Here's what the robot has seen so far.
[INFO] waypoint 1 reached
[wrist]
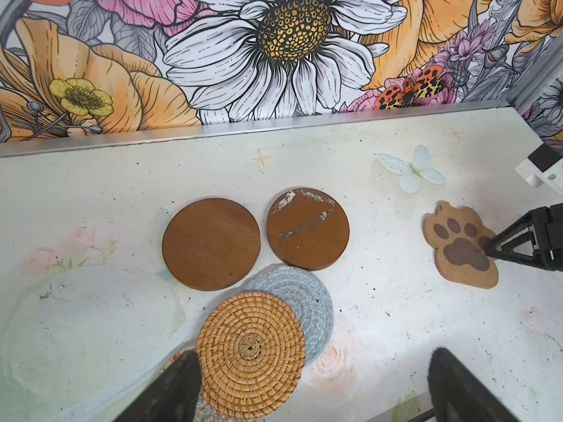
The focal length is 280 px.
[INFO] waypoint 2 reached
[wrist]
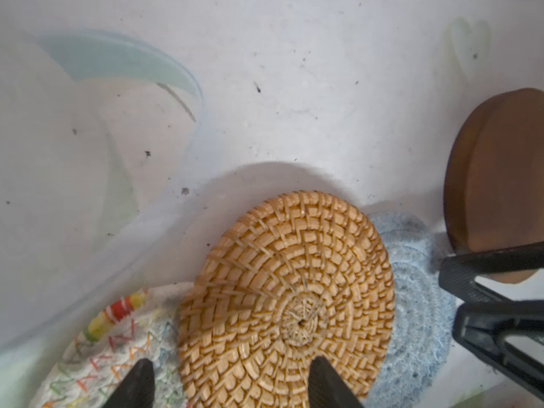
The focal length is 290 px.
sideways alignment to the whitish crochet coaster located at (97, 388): 4.9 centimeters to the left
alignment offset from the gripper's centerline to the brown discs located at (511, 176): 16.5 centimeters to the right, 2.8 centimeters up
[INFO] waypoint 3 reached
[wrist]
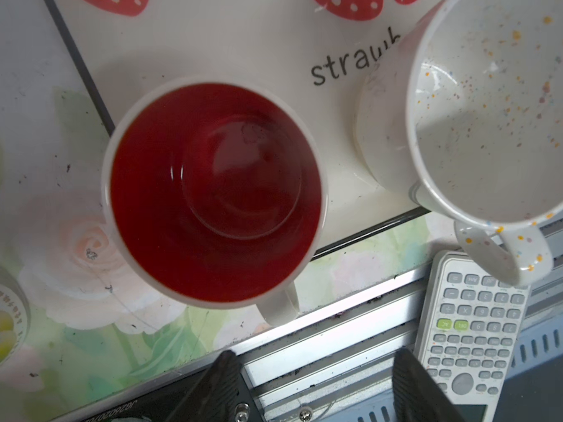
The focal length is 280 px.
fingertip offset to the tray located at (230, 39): 5.0 centimeters to the left, 9.6 centimeters up, 13.6 centimeters forward
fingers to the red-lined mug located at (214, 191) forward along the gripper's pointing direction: 10.7 centimeters
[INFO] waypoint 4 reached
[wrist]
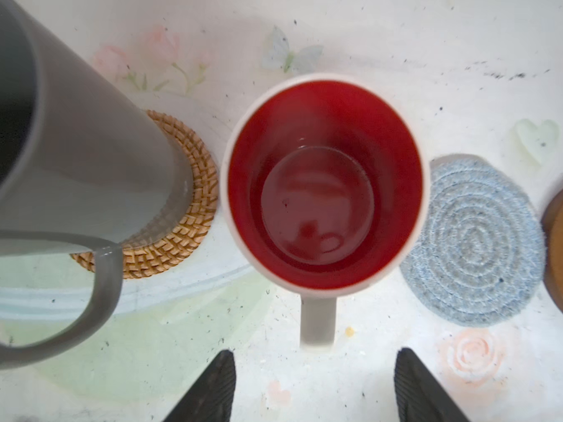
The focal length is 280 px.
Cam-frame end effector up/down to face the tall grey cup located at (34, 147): Up
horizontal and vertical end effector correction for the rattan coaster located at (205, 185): 7.4 centimeters to the left, 1.4 centimeters up
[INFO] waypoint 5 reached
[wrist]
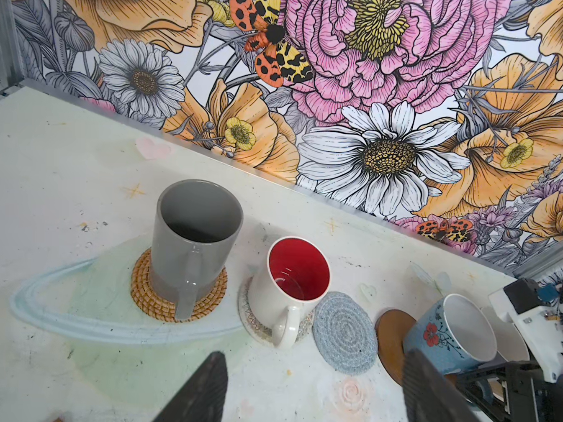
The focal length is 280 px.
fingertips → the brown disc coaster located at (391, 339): 37.7 centimeters
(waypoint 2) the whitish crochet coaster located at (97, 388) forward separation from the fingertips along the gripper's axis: 0.8 centimeters
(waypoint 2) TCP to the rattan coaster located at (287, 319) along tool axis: 3.1 centimeters
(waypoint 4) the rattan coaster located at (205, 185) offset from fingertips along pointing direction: 11.8 centimeters
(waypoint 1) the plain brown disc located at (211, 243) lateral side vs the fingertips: Left
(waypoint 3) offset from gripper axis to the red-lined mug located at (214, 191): 6.4 centimeters to the left, 1.4 centimeters up
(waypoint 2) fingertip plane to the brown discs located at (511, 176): 9.7 centimeters
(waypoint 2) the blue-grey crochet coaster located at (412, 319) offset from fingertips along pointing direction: 5.6 centimeters
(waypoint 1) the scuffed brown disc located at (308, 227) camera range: 36.7 centimeters
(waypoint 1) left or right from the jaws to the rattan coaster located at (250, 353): Left
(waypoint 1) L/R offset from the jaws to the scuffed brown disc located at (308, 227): 0.8 centimeters to the left
